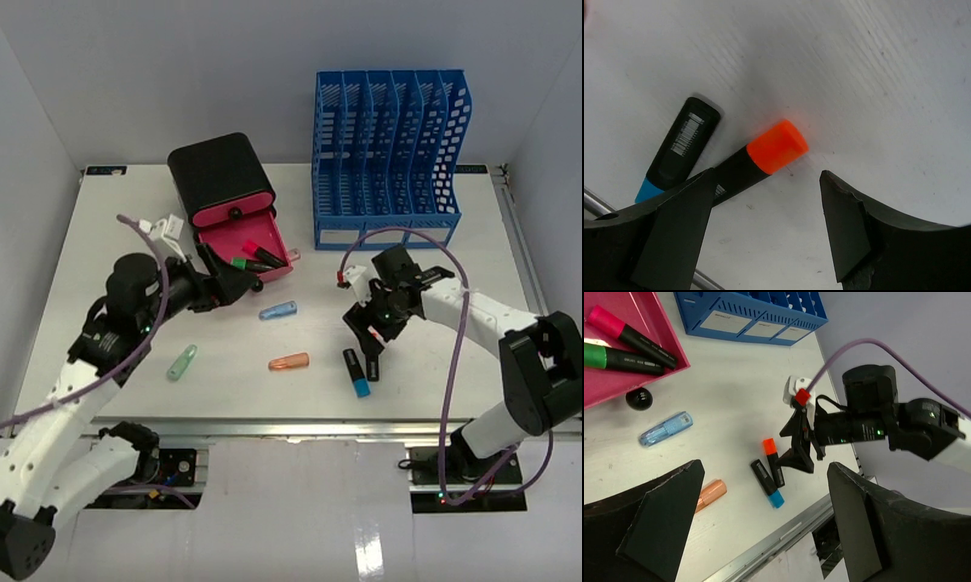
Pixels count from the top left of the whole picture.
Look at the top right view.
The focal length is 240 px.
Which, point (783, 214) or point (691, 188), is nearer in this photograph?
point (691, 188)

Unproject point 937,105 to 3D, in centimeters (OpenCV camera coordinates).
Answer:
(9.6, -2.6, 14.1)

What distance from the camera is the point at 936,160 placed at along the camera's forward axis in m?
0.16

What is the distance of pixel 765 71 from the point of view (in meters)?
0.14

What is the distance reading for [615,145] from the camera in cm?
18.1

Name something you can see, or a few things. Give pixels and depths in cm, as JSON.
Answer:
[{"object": "blue-capped marker", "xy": [681, 151], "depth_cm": 16.0}, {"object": "orange-capped marker", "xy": [759, 159], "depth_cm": 15.4}]

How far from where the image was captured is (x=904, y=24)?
123 millimetres

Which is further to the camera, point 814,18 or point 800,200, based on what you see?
point 800,200

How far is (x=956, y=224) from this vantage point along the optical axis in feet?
0.60

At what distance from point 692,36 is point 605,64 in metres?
0.06

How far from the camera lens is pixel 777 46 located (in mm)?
135

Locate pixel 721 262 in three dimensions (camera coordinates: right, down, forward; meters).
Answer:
(-0.057, 0.115, 0.238)

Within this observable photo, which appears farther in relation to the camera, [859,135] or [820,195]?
[820,195]

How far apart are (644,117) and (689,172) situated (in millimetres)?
51

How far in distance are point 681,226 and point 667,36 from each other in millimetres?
109

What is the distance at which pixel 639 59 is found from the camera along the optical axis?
0.15m

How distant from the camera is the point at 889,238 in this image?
0.06 meters
